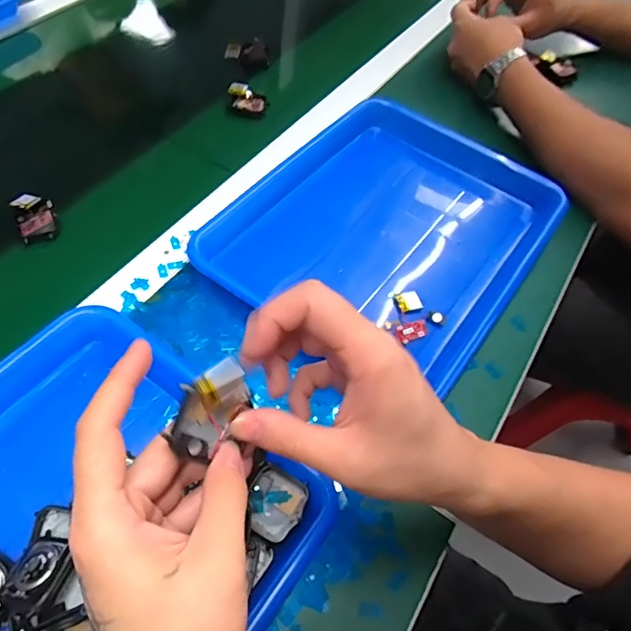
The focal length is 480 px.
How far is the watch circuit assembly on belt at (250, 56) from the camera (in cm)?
63.5
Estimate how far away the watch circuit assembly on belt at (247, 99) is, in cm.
57.4
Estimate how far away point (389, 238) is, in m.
0.450
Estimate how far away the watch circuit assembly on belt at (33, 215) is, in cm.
45.1
